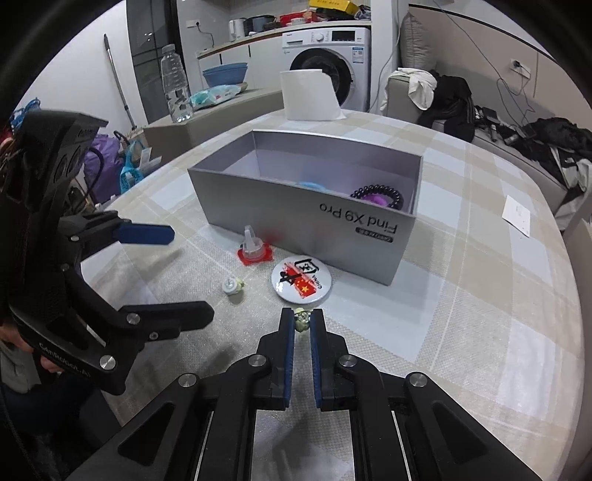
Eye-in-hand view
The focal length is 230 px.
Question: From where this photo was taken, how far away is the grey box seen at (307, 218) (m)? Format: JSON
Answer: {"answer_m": 0.15}

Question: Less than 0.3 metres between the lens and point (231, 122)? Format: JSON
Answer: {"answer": false}

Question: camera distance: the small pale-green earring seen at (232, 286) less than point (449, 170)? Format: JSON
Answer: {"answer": true}

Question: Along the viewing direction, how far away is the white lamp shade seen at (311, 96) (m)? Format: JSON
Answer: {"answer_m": 0.39}

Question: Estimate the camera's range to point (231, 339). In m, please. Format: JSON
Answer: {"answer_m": 0.14}

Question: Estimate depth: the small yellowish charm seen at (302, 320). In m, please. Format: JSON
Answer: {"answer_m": 0.12}

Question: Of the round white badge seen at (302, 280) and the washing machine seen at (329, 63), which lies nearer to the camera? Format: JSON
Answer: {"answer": "round white badge"}

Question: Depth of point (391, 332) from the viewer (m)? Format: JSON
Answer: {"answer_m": 0.13}

